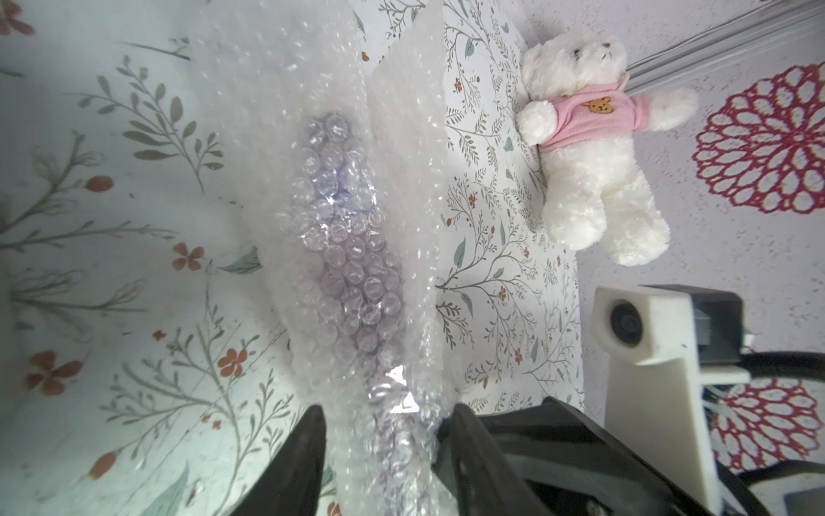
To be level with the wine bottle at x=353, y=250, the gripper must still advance 4.6 cm.
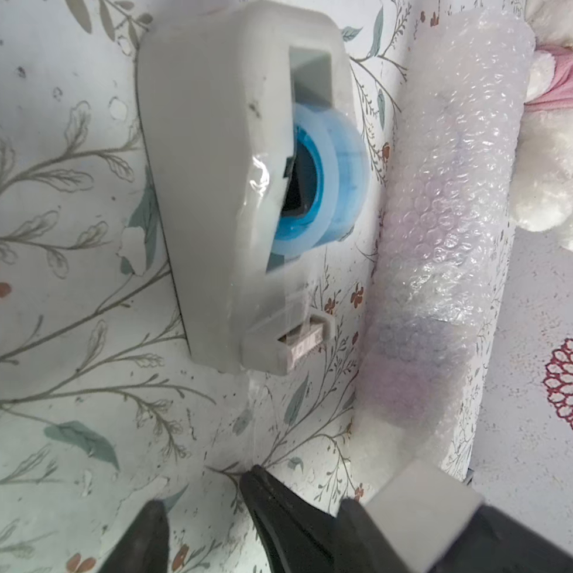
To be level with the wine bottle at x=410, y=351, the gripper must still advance 14.7 cm.
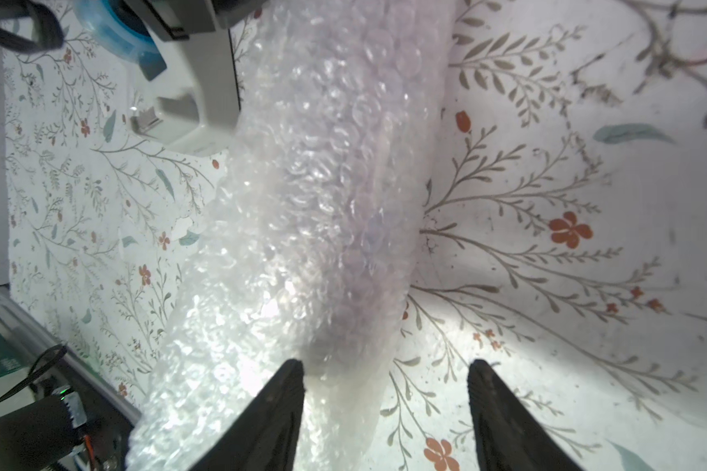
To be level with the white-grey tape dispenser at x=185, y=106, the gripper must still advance 11.0 cm.
